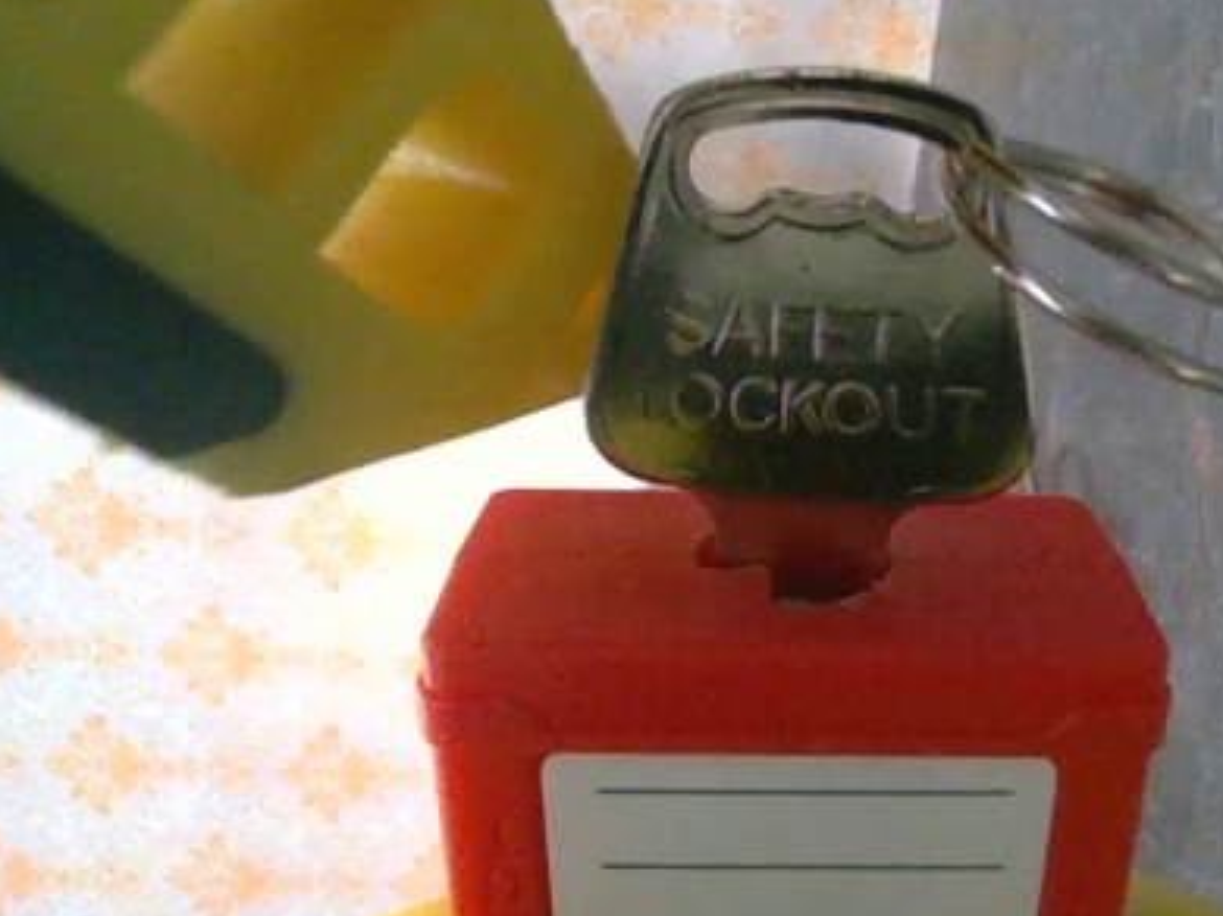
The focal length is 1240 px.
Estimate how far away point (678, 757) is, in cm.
6.2
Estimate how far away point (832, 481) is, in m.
0.07
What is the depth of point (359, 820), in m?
0.71
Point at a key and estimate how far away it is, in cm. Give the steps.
Location: (807, 359)
Opposite edges: (596, 356), (1014, 310)
Size in pixels = √((1014 − 596)² + (356 − 310)²) = 421 px
True size ≈ 2.2 cm
Distance = focal length × true size / size in pixels = 1240 × 2.2 / 421 = 6.5 cm
